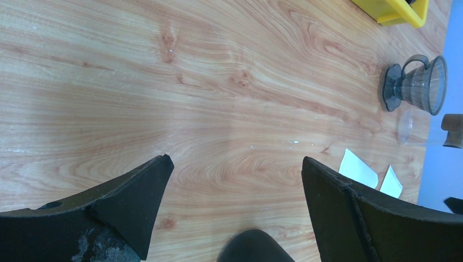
Question: Give me the depth of the dripper at (420, 86). Report lengths in centimeters. Return JSON.
Answer: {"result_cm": 40.5}

Question: Sideways, where's the dripper at (420, 86) compared to the fingertips (centimeters)? Return JSON. Use signs: + is right.
Answer: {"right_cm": 32.2}

